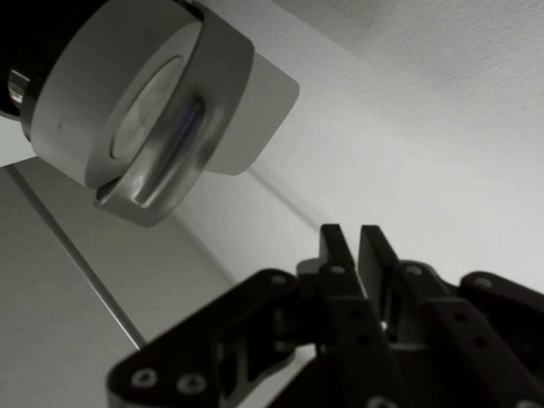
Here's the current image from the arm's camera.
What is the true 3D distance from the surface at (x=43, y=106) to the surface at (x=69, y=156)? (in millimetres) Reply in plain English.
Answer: The Euclidean distance from the surface at (x=43, y=106) to the surface at (x=69, y=156) measures 24 mm.
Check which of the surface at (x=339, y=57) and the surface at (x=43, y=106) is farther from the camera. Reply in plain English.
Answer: Between the surface at (x=339, y=57) and the surface at (x=43, y=106), the greater distance from the camera belongs to the surface at (x=339, y=57).
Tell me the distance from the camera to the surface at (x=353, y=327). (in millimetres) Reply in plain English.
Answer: The range from the camera to the surface at (x=353, y=327) is 93 mm.
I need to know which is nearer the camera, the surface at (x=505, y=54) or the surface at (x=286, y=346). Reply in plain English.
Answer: The nearer to the camera, of the surface at (x=505, y=54) and the surface at (x=286, y=346), is the surface at (x=286, y=346).
